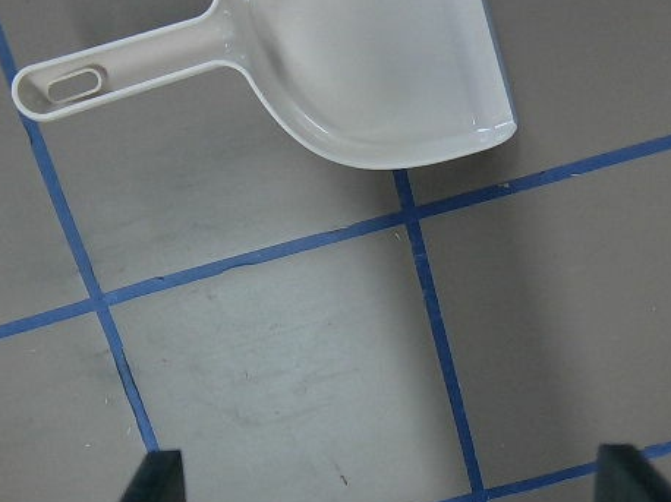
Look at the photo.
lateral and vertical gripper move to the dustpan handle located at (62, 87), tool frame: Left 17.4 cm, up 10.2 cm
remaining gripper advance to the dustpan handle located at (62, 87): 24.8 cm
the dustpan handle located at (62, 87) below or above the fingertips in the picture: Above
